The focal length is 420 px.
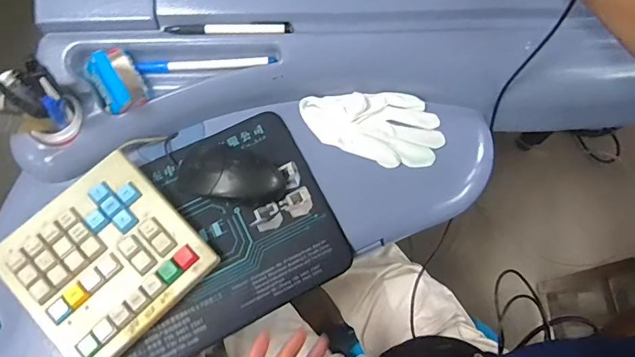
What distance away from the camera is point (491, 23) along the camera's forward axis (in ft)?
1.456

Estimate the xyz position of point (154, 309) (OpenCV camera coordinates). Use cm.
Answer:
(-15.4, 12.4, 40.1)

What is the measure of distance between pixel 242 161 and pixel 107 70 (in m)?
0.158

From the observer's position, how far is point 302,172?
46.7cm

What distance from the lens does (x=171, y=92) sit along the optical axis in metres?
0.459

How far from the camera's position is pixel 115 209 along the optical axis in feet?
1.374

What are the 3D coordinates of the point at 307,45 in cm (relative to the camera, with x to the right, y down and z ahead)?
(-1.1, -14.4, 45.9)

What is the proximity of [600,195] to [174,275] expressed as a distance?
1.408 metres

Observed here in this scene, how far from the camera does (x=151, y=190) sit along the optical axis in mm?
429

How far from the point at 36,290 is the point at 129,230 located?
0.096m

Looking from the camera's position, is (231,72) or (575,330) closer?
(231,72)

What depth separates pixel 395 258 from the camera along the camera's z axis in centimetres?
64.8

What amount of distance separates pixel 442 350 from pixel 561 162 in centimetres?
111.5

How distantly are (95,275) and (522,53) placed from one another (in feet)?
1.602

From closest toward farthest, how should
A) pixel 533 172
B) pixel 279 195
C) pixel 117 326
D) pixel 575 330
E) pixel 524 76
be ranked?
1. pixel 117 326
2. pixel 279 195
3. pixel 524 76
4. pixel 575 330
5. pixel 533 172

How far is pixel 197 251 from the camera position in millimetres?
413

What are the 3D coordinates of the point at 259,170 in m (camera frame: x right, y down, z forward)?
(-0.060, -0.009, 0.442)

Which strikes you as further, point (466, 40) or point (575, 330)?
point (575, 330)

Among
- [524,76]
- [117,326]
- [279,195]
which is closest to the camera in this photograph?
[117,326]

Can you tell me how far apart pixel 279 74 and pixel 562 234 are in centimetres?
144.6

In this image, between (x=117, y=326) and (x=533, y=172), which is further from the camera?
(x=533, y=172)

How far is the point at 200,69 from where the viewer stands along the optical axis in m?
0.461

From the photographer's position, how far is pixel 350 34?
0.459 meters
